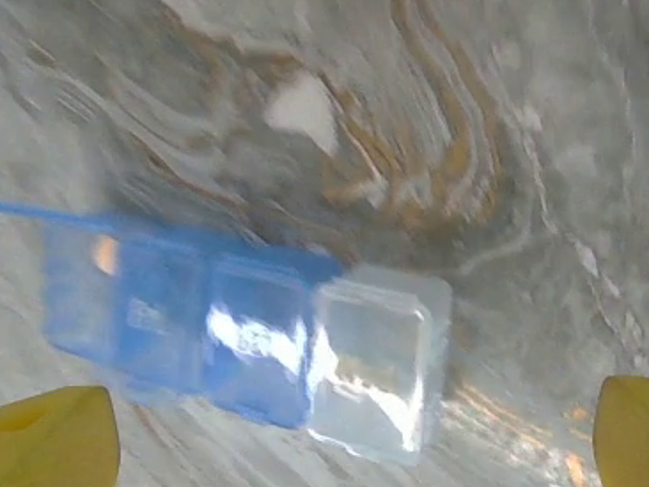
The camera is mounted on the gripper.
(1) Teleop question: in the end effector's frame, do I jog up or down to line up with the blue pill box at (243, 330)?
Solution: Down
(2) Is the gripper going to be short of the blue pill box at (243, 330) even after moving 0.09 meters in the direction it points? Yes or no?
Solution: No
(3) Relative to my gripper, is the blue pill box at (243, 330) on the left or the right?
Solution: Left
